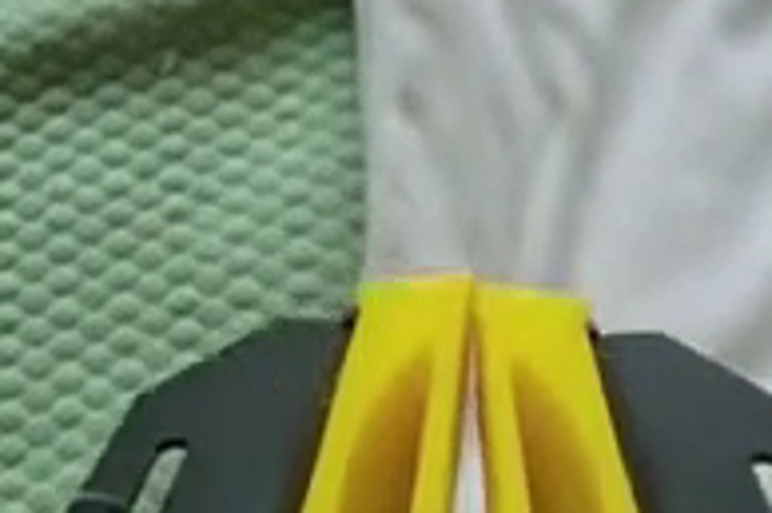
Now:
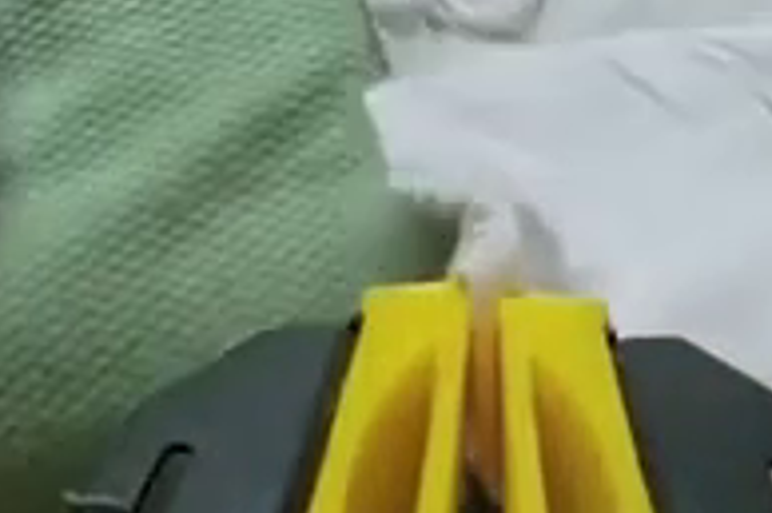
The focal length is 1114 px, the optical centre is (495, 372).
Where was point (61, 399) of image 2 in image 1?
out of view
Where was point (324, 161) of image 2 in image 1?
out of view
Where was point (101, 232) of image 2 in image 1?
out of view
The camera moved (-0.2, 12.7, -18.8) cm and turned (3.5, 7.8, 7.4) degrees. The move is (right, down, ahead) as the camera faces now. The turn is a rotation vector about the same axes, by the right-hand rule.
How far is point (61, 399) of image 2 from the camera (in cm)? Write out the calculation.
In image 1: out of view, so can't triangulate
Depth ~ 33.2 cm
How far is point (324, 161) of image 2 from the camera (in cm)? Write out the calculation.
In image 1: out of view, so can't triangulate
Depth ~ 35.9 cm
